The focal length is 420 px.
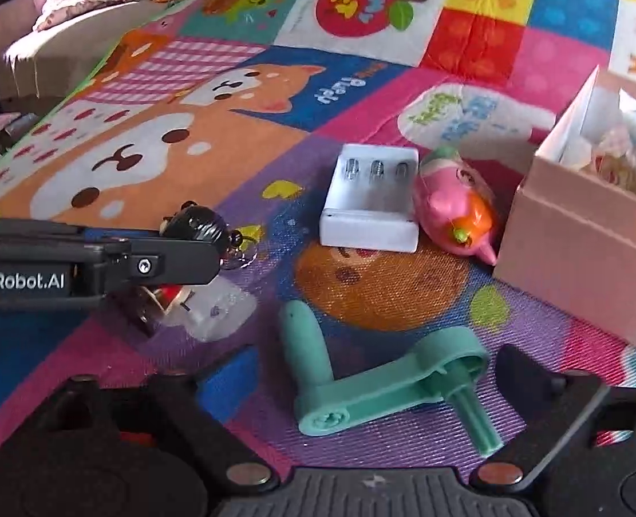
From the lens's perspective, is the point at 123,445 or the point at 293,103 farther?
the point at 293,103

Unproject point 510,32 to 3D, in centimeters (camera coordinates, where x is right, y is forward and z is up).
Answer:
(20.1, 38.0, 24.6)

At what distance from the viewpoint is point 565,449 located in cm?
5.8

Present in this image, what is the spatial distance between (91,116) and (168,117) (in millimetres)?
156

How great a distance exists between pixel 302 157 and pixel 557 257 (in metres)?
0.176

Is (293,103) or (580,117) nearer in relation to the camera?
(580,117)

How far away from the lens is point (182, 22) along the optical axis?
58.0 centimetres

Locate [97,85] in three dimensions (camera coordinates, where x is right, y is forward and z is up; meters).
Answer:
(-0.321, 0.511, 0.239)

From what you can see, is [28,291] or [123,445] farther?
[28,291]

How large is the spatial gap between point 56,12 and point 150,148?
5.872 feet

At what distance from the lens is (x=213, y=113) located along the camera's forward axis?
13.21 inches

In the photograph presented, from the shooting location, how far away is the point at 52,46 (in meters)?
1.140

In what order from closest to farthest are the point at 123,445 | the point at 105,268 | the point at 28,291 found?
the point at 123,445 → the point at 28,291 → the point at 105,268

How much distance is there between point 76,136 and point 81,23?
1.311 metres

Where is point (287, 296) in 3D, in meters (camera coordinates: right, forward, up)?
(-0.014, 0.191, -0.017)

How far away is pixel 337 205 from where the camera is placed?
0.720ft

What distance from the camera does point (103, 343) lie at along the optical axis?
6.85 inches

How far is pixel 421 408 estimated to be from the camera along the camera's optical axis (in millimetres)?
147

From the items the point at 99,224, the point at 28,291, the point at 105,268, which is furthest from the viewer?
the point at 99,224

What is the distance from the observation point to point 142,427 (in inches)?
3.27

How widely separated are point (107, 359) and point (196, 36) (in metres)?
0.541

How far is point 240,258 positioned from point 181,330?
0.158 feet

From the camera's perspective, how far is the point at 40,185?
0.281 metres
